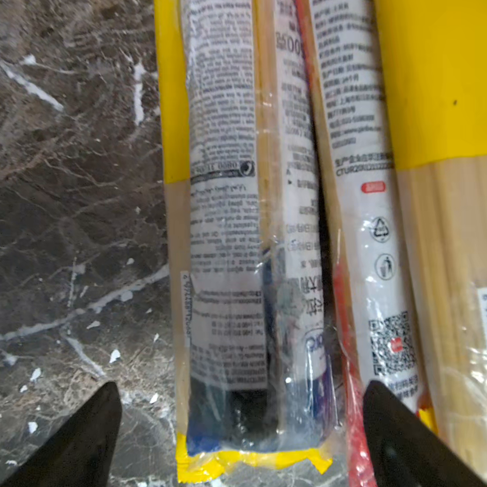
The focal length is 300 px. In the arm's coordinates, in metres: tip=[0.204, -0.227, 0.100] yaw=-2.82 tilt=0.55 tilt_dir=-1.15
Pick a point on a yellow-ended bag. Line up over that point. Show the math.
Yellow-ended bag: at (226, 245)
Where the gripper would land: (241, 362)
Offset right in the image ≈ -0.006 m
Offset up in the image ≈ 0.045 m
Image right, in the arm's axes = (cos(yaw), sin(yaw)) = (cos(-2.82), sin(-2.82)) = (-0.949, -0.316)
Image up, in the arm's axes = (-sin(yaw), cos(yaw)) = (0.316, -0.949)
Move = offset right × image right + offset up × image up = -0.006 × (-0.949, -0.316) + 0.045 × (0.316, -0.949) = (0.020, -0.041) m
Target = tip + move = (0.204, -0.227) + (0.020, -0.041) = (0.224, -0.268) m
Distance to move = √(0.020² + (-0.041)²) = 0.046 m
Lined up already (within 0.02 m)? 0.046 ≥ 0.02, so no
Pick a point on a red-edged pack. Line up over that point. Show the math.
Red-edged pack: at (352, 200)
Where the gripper would land: (241, 362)
Offset right in the image ≈ 0.050 m
Offset up in the image ≈ 0.065 m
Image right, in the arm's axes = (cos(yaw), sin(yaw)) = (cos(-2.82), sin(-2.82)) = (-0.949, -0.316)
Image up, in the arm's axes = (-sin(yaw), cos(yaw)) = (0.316, -0.949)
Move = offset right × image right + offset up × image up = 0.050 × (-0.949, -0.316) + 0.065 × (0.316, -0.949) = (-0.027, -0.077) m
Target = tip + move = (0.204, -0.227) + (-0.027, -0.077) = (0.177, -0.304) m
Distance to move = √((-0.027)² + (-0.077)²) = 0.082 m
Lined up already (within 0.02 m)? 0.082 ≥ 0.02, so no
